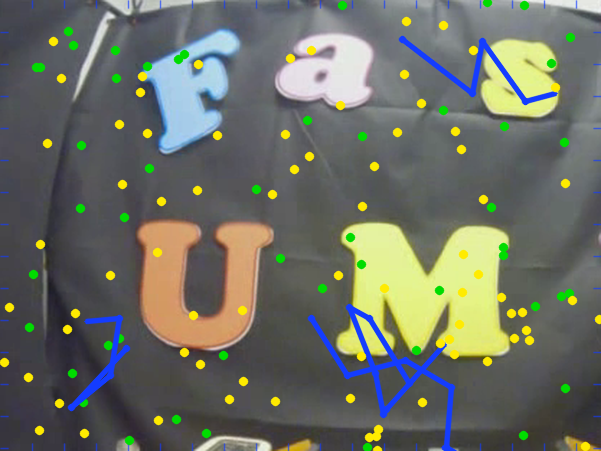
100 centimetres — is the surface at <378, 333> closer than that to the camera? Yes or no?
yes

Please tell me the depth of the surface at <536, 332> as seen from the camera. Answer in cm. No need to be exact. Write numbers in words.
seventy-six centimetres

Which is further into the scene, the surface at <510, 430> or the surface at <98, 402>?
the surface at <98, 402>

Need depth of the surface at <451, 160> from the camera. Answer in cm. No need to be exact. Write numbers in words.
eighty-seven centimetres

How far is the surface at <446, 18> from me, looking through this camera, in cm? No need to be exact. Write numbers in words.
ninety-four centimetres

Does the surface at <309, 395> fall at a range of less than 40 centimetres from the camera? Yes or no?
no

